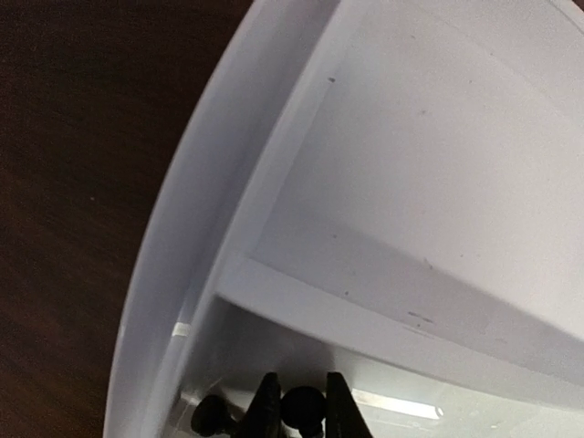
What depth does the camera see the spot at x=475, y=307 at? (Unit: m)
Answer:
Maybe 0.092 m.
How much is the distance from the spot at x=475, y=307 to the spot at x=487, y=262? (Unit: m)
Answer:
Around 0.016 m, point to point.
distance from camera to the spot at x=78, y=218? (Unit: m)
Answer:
I'd estimate 0.092 m.
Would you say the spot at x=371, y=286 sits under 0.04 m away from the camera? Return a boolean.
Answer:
False
